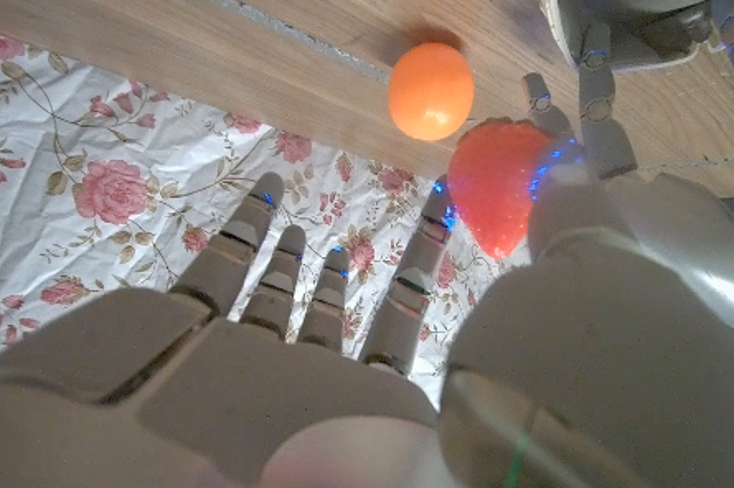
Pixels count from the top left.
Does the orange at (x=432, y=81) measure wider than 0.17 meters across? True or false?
False
